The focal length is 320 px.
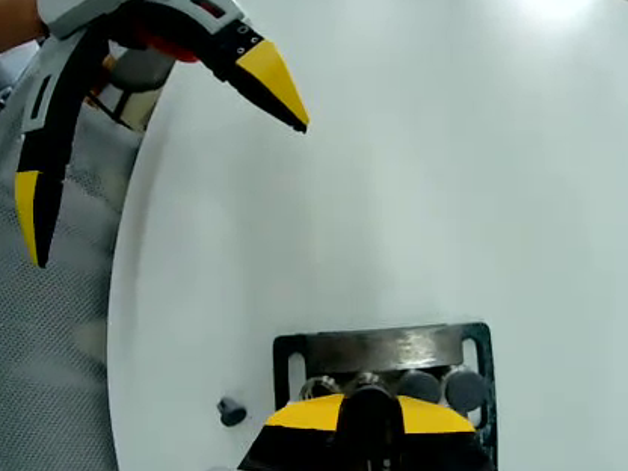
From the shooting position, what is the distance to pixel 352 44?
295mm

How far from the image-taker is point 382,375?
14.2cm

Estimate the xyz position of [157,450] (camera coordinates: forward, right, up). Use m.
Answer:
(0.185, -0.128, -0.161)

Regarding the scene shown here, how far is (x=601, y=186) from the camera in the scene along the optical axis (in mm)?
195

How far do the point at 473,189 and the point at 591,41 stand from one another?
0.371m

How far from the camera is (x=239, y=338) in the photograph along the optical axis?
0.676ft

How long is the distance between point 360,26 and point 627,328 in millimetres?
399

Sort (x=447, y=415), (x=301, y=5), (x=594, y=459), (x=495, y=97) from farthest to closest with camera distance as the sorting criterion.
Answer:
(x=301, y=5)
(x=495, y=97)
(x=594, y=459)
(x=447, y=415)

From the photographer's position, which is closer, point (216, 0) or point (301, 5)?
point (216, 0)

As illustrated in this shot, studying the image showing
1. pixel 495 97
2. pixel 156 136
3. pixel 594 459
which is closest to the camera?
pixel 594 459

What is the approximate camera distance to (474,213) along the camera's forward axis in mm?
208

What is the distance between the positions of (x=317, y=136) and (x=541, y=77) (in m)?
0.249

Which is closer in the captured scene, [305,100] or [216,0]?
[216,0]

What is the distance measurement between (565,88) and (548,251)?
0.204 meters

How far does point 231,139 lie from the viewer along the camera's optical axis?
26.9 cm

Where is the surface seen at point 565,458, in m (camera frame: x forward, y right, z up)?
(0.131, 0.169, -0.159)

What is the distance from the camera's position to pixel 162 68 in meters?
0.879

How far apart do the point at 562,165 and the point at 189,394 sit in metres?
0.348

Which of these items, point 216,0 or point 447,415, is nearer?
point 447,415

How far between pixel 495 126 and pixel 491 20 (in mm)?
198

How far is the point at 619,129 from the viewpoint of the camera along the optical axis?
0.211 meters

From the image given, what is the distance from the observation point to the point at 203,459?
179 mm

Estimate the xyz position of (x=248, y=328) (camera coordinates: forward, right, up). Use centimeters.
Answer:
(20.7, -4.5, -6.2)
